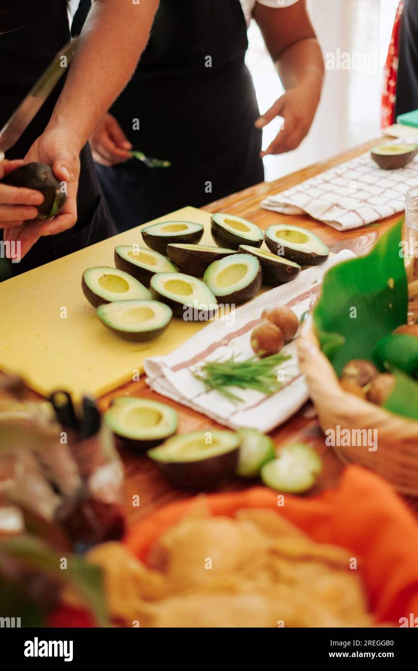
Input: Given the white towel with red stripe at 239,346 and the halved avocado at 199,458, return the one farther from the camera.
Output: The white towel with red stripe.
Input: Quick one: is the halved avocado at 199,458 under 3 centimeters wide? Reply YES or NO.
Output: NO.
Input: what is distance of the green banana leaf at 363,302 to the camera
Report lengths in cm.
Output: 131.9 centimeters.
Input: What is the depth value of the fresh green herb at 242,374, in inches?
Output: 53.2 inches.
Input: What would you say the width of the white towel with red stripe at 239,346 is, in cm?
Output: 17.2 centimeters.
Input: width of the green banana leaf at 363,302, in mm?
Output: 118 millimeters.
